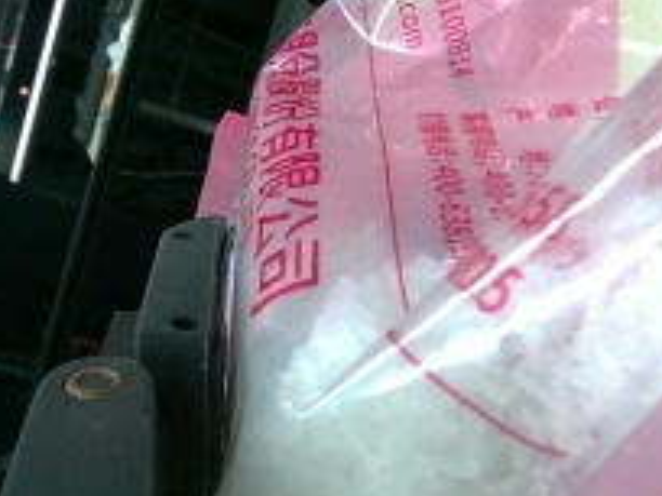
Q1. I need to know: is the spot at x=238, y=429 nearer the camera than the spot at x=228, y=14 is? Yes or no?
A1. Yes.

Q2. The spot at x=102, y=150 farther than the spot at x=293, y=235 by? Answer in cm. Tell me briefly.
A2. About 109.8cm.

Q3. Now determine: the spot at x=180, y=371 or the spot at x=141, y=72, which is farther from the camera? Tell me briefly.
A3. The spot at x=141, y=72 is further away.

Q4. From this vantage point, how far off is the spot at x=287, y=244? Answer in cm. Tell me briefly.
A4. It's 8.7cm away.

